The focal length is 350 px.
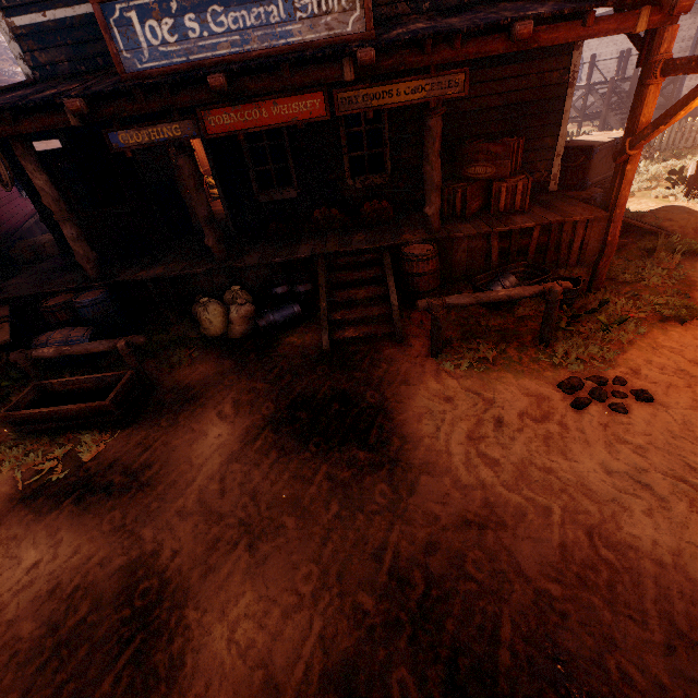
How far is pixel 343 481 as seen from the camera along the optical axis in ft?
11.8

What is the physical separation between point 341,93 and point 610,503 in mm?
5930

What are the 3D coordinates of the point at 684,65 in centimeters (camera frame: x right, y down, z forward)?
(376, -317, 391)

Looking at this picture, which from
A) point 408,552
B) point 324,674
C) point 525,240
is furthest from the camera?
point 525,240

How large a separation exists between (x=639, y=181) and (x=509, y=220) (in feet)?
24.8

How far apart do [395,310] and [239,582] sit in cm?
402

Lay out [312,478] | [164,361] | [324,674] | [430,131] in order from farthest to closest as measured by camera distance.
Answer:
[164,361]
[430,131]
[312,478]
[324,674]

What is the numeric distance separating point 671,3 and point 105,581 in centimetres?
899

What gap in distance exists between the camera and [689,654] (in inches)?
87.7

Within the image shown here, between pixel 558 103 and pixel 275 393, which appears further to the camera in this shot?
pixel 558 103

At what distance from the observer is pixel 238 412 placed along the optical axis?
4.67m

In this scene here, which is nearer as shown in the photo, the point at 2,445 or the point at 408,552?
the point at 408,552

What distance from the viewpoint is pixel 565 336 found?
4.89 meters

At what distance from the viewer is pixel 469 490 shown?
11.0 ft

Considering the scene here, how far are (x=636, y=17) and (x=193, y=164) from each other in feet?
21.3

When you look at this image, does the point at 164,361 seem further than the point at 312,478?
Yes

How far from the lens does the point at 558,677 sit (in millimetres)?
2230

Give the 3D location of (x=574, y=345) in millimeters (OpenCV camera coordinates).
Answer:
(3048, -52, 4723)

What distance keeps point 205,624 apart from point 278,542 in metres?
0.76

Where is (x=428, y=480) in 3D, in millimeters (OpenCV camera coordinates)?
(788, 1309, 3477)

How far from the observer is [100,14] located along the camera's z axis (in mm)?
4488

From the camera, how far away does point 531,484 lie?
3.31 metres

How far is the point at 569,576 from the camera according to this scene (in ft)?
8.72
